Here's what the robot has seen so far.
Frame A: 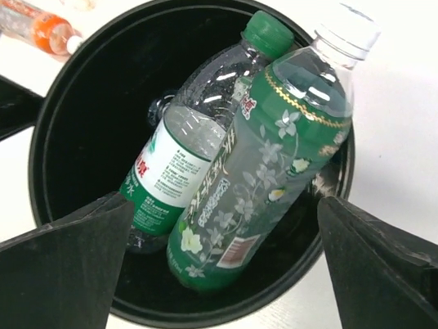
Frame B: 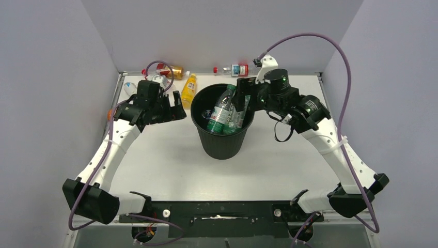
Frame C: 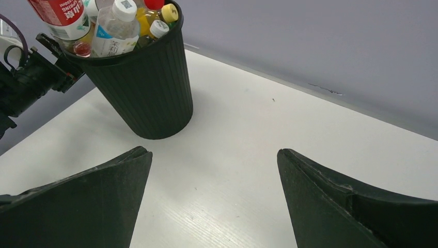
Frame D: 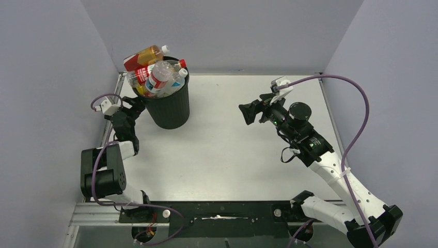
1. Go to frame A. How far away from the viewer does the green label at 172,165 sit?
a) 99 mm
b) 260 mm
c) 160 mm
b)
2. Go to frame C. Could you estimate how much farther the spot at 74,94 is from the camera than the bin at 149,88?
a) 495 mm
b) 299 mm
b)
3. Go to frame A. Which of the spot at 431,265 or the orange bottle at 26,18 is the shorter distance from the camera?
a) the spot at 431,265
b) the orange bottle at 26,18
a)
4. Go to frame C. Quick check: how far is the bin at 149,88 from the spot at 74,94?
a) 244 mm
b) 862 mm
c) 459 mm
c)
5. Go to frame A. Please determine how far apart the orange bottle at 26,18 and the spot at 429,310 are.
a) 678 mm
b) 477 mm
a)
